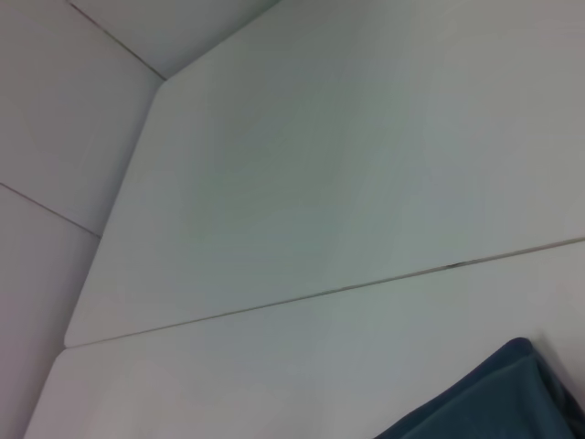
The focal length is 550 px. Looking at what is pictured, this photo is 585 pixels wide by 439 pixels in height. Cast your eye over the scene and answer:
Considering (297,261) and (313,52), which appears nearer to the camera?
(297,261)

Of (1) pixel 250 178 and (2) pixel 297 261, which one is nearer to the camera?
(2) pixel 297 261

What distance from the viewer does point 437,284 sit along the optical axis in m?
0.46

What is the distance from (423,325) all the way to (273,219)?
0.27 m

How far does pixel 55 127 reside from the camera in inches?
39.98

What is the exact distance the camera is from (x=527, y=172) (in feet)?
1.49

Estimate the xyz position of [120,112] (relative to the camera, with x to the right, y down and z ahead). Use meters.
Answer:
(-0.359, -0.222, 1.124)

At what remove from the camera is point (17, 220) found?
0.94 m

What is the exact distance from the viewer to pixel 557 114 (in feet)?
1.52

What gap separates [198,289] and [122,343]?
0.15 meters

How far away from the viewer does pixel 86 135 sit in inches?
41.70

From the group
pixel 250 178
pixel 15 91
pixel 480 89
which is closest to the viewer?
pixel 480 89

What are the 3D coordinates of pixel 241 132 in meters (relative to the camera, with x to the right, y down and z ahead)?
(-0.086, -0.138, 0.847)

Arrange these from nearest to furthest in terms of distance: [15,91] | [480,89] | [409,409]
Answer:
[409,409] < [480,89] < [15,91]

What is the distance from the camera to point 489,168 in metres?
0.48

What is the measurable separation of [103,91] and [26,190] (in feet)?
0.86

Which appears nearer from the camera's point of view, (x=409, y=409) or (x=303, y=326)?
(x=409, y=409)

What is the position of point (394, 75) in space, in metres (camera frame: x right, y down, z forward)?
(0.112, -0.171, 0.647)

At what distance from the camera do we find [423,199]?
20.42 inches

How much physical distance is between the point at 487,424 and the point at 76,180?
2.884 ft

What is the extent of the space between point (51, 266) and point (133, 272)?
20.2 cm

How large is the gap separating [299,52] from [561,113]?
1.546ft

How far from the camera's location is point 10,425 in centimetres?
86.5
